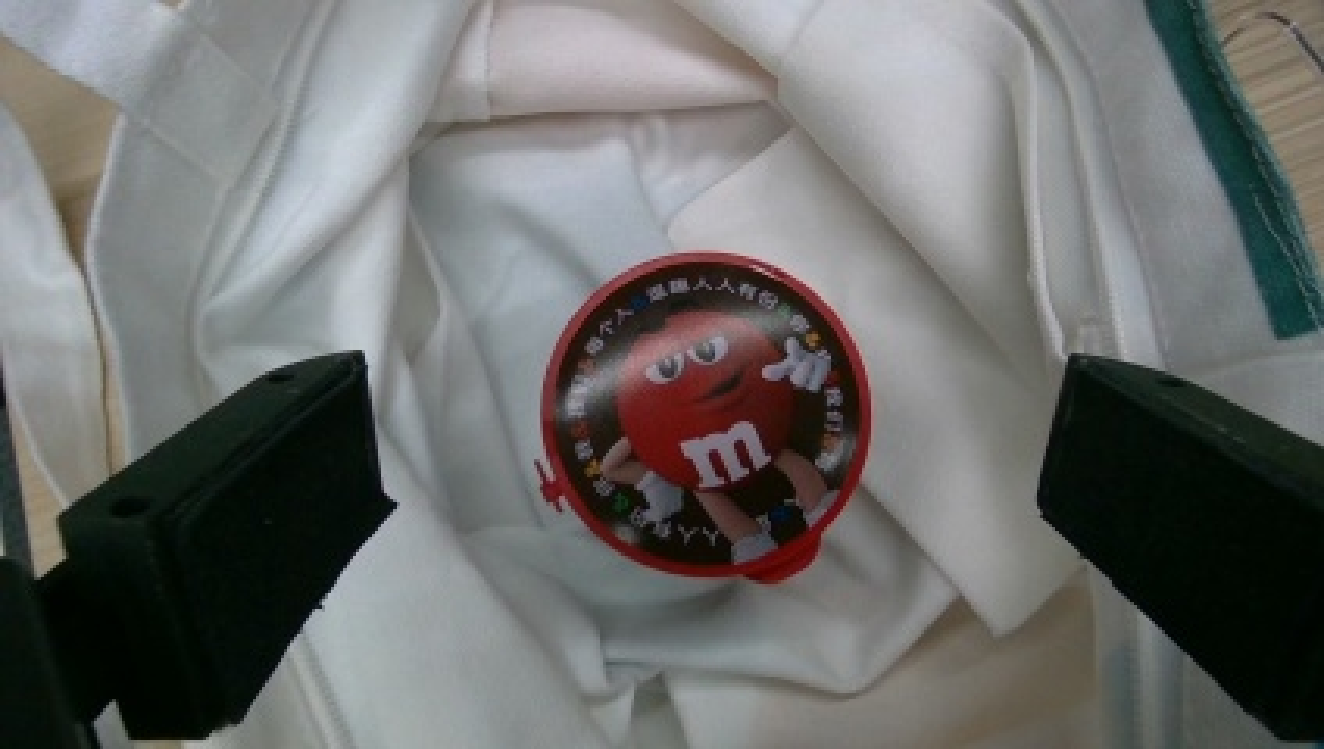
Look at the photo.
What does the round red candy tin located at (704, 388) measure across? About 6.2 cm
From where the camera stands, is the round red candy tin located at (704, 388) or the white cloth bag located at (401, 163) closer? The round red candy tin
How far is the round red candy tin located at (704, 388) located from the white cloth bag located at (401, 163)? About 11.5 cm
